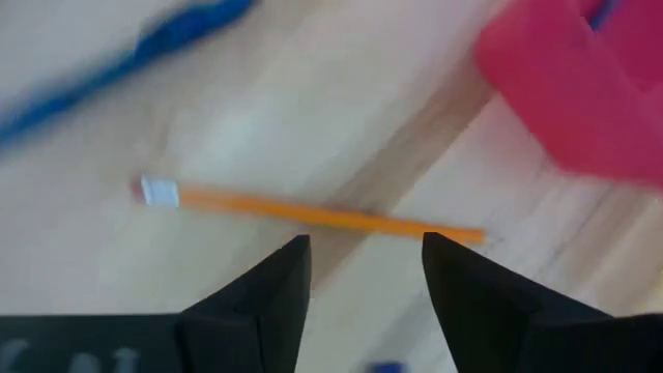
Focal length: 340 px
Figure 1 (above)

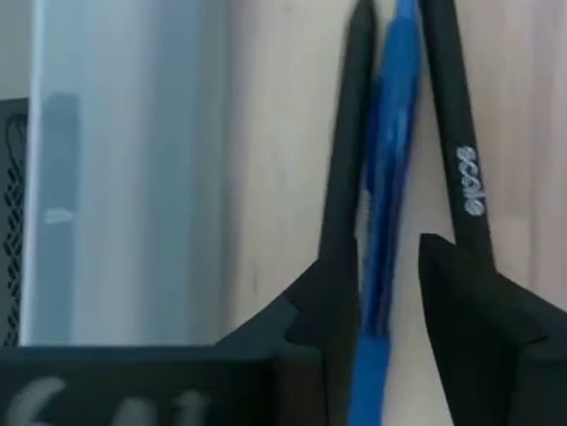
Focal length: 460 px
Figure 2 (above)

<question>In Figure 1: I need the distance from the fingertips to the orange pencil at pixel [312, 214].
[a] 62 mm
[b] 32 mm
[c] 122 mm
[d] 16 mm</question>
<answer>a</answer>
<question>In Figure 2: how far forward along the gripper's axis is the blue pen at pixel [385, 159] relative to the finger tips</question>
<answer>19 mm</answer>
